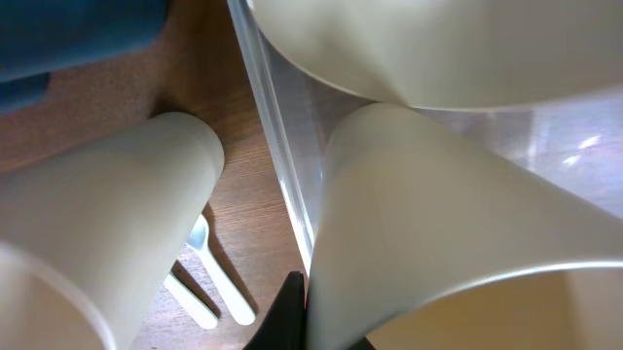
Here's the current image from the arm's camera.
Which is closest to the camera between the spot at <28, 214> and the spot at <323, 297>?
the spot at <323, 297>
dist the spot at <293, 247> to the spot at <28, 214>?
Around 8.3 in.
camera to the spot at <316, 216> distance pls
That's 10.7 in.
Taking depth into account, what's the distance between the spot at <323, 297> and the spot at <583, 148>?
Looks like 10.4 in.
